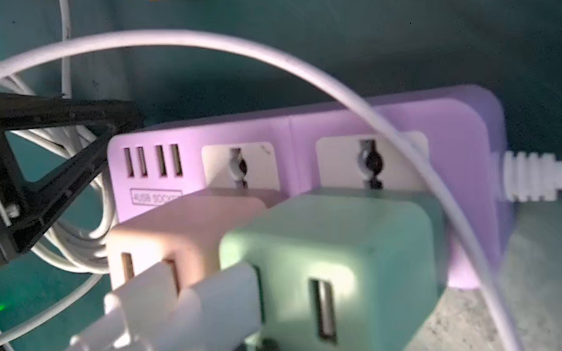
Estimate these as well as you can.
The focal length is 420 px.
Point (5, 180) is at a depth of 15.8 centimeters.
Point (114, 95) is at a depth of 22.7 centimeters.
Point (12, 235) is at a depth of 16.1 centimeters.
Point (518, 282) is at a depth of 14.6 centimeters.
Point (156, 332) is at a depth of 8.7 centimeters.
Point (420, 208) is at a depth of 10.9 centimeters.
